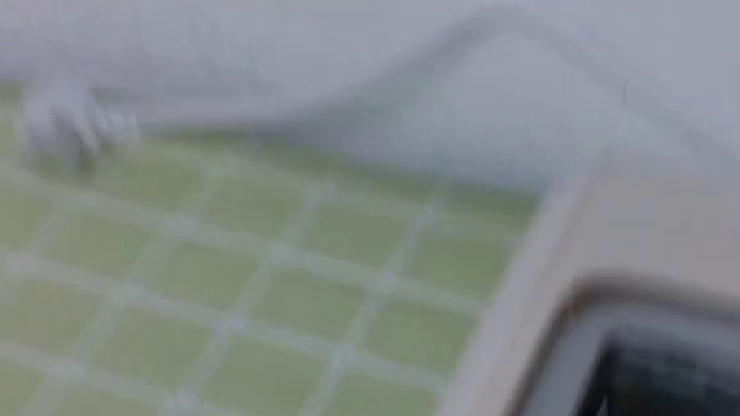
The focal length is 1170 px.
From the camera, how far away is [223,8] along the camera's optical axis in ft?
1.716

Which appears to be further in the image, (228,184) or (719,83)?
(228,184)

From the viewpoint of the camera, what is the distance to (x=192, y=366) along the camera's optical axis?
48.3 cm

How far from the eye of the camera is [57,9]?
0.567 m

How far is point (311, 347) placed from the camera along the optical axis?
482 millimetres

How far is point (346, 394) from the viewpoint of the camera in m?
0.461

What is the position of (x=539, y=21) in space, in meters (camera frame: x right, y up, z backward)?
(0.065, 0.072, -0.455)

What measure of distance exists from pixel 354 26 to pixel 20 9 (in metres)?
0.175

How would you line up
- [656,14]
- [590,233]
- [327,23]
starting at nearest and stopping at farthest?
[590,233] < [656,14] < [327,23]

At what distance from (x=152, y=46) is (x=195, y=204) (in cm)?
7.3

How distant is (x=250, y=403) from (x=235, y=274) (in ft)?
0.244

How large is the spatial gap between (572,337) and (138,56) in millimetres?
364

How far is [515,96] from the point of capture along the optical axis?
19.01 inches

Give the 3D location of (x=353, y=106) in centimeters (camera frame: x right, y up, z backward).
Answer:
(-0.7, 4.4, -52.8)

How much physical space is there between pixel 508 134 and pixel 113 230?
0.614 ft

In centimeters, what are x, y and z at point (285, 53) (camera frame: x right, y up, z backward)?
(-3.6, 6.6, -52.4)

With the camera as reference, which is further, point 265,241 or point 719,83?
point 265,241

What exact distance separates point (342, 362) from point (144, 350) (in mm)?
83

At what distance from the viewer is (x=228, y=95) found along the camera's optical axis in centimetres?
55.7

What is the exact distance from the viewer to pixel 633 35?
439 millimetres

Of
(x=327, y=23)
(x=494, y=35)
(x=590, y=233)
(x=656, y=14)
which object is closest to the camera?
(x=590, y=233)

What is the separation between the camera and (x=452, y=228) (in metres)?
0.524
